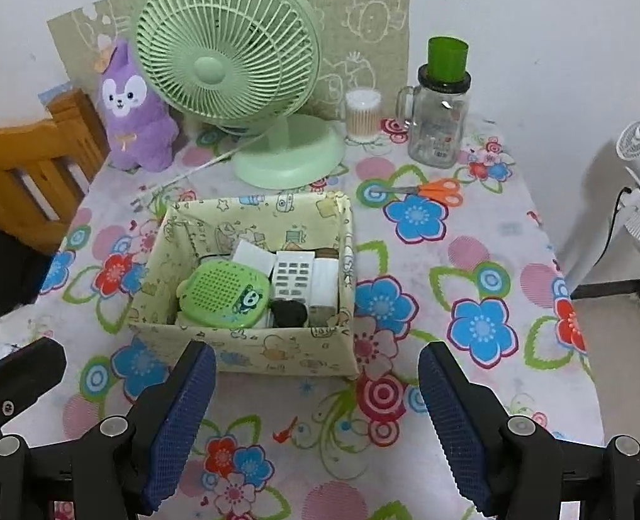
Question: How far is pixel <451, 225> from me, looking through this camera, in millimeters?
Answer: Maybe 477mm.

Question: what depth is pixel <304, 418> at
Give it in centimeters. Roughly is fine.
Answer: Approximately 35cm.

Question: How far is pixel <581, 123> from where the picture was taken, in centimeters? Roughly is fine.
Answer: It's about 61cm away.

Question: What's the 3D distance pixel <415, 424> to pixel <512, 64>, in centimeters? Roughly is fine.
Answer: ~58cm

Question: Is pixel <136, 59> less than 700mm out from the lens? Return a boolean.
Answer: True

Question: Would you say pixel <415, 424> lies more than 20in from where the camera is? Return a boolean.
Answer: False

